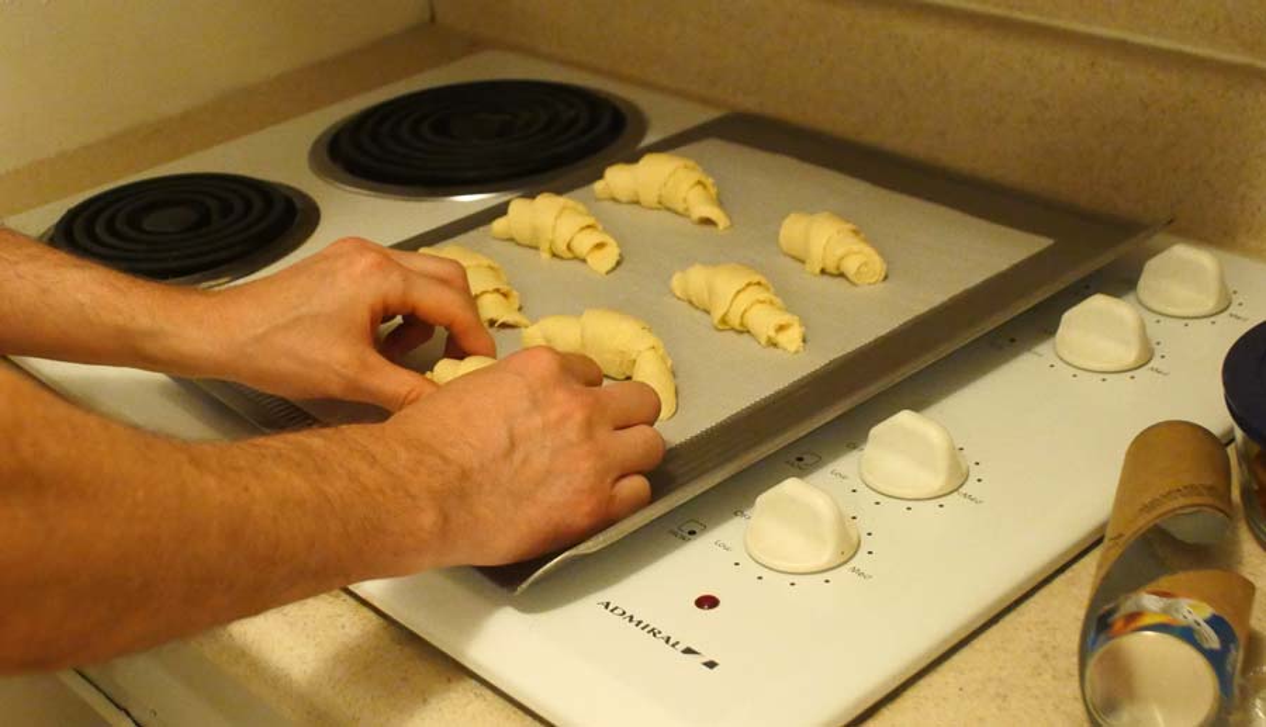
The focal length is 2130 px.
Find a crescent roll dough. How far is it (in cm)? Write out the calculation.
Location: (612, 348)
Edge pixels: (542, 318), (675, 381)
Size in pixels = √((675 − 542)² + (381 − 318)²) = 147 px
True size ≈ 7.7 cm
Distance from the camera = focal length × true size ÷ size in pixels = 2130 × 7.7 ÷ 147 = 111.6 cm
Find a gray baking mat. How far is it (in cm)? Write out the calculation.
Location: (760, 213)
Edge pixels: (411, 359), (1047, 241)
Size in pixels = √((1047 − 411)² + (359 − 241)²) = 647 px
True size ≈ 36.6 cm
Distance from the camera = focal length × true size ÷ size in pixels = 2130 × 36.6 ÷ 647 = 120.5 cm
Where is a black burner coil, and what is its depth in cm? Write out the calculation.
Location: (476, 134)
Edge pixels: (327, 151), (622, 117)
Size in pixels = √((622 − 327)² + (151 − 117)²) = 297 px
True size ≈ 20.2 cm
Distance from the camera = focal length × true size ÷ size in pixels = 2130 × 20.2 ÷ 297 = 144.9 cm
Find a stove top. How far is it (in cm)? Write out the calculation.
Location: (694, 550)
Edge pixels: (27, 364), (1082, 542)
Size in pixels = √((1082 − 27)² + (542 − 364)²) = 1070 px
True size ≈ 49.9 cm
Distance from the camera = focal length × true size ÷ size in pixels = 2130 × 49.9 ÷ 1070 = 99.3 cm
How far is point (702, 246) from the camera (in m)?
1.25
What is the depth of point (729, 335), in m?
1.15
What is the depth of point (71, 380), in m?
1.18
